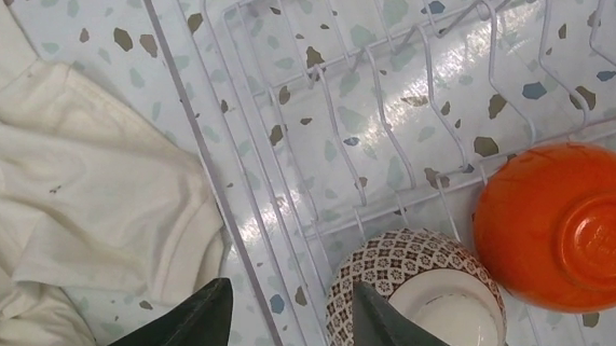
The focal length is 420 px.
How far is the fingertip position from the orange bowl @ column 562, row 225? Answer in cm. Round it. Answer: 16 centimetres
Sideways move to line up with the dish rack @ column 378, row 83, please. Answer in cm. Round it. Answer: right by 6 centimetres
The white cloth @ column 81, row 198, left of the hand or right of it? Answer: left
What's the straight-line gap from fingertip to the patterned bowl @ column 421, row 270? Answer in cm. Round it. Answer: 11 centimetres
